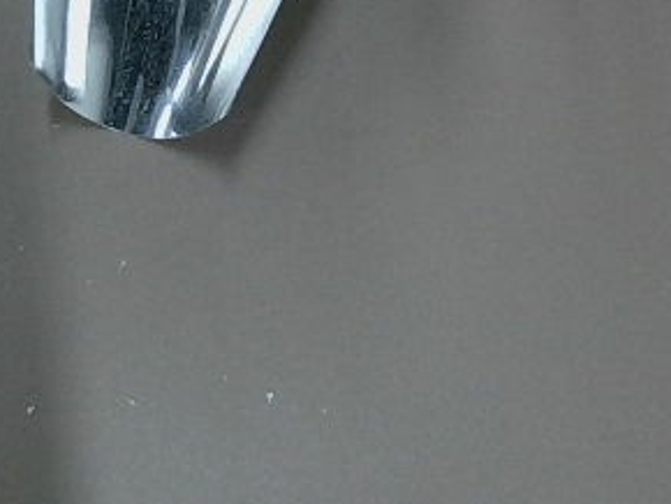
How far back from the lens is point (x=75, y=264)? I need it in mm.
The estimated depth of point (x=75, y=264) from the camera is 369 millimeters.

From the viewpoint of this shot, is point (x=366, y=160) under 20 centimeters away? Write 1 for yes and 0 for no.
0

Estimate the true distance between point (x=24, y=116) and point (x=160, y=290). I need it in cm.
The actual distance between point (x=24, y=116) and point (x=160, y=290) is close to 7.8 centimeters.

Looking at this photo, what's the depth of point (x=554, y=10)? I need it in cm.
The z-distance from the camera to point (x=554, y=10) is 38.5 centimeters.

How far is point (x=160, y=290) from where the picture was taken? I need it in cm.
The distance between the lens and point (x=160, y=290) is 37.3 centimeters.

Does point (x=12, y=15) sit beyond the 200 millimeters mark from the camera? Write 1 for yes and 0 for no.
1

